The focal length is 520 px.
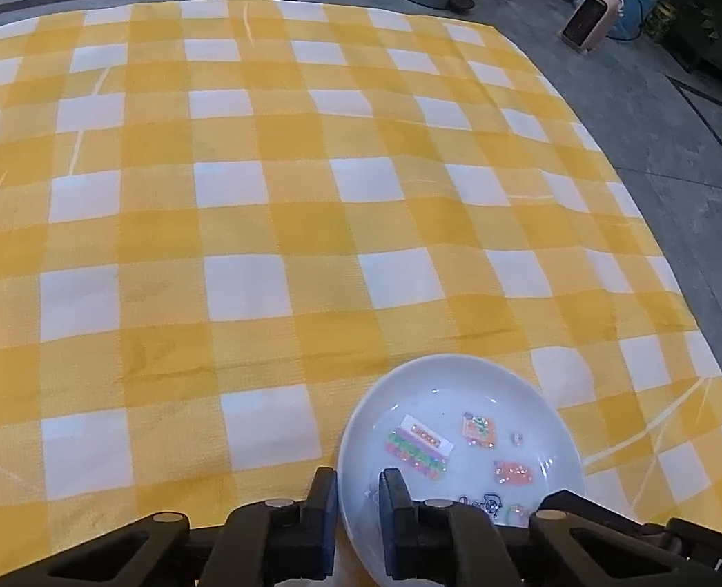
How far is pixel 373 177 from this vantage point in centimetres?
24.5

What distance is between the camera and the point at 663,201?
1141mm

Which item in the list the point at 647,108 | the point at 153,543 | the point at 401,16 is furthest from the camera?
the point at 647,108

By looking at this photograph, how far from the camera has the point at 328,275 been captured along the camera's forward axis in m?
0.207

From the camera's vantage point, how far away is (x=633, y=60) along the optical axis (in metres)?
1.669

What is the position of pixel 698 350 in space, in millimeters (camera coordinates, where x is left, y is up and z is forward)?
(-201, -28, 259)

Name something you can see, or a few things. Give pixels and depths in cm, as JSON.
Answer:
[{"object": "plate", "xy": [490, 414], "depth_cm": 18.3}]

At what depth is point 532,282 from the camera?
9.42 inches

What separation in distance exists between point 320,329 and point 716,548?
0.150 m

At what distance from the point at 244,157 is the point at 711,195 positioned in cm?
155.8

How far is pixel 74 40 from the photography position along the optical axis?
24.9cm

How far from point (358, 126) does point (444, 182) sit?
0.054 m

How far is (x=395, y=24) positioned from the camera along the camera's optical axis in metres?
0.343

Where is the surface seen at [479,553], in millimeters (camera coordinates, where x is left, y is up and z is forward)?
(-20, -43, 76)

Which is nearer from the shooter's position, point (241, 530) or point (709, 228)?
point (241, 530)

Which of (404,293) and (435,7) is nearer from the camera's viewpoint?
(404,293)

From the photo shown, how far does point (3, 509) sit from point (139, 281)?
0.097 metres

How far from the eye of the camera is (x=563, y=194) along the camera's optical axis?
0.944ft
